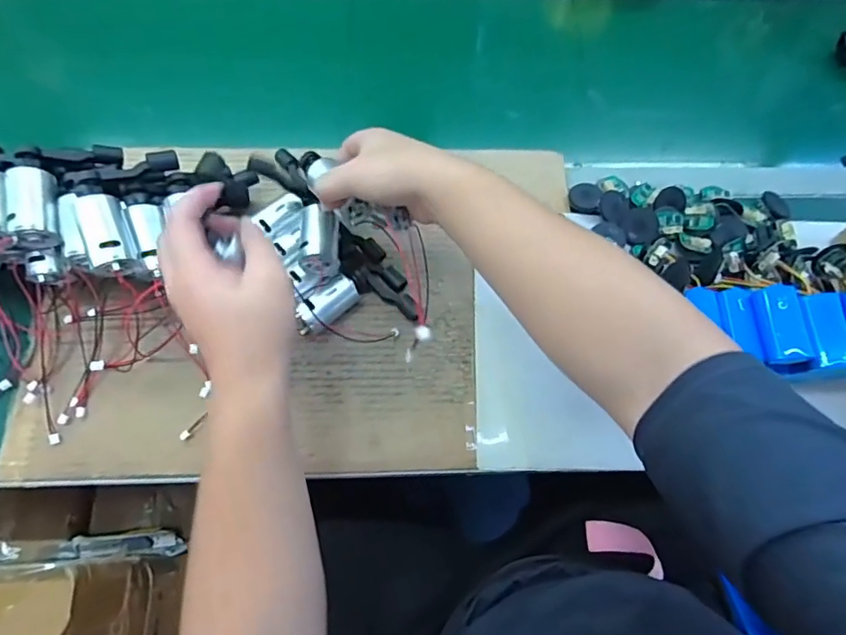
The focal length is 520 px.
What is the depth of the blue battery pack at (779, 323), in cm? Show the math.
Edge pixels: (774, 284), (794, 373)
Actual span ≈ 8.0 cm
Span in the image = sqrt((794 - 774)^2 + (373 - 284)^2) = 91 px
Distance from the camera = focal length * actual span / span in the image = 520 * 8.0 / 91 = 45.7 cm
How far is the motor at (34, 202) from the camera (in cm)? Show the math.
Edge pixels: (28, 165), (32, 249)
Actual span ≈ 7.0 cm
Span in the image = sqrt((32 - 28)^2 + (249 - 165)^2) = 84 px
Distance from the camera = focal length * actual span / span in the image = 520 * 7.0 / 84 = 43.3 cm
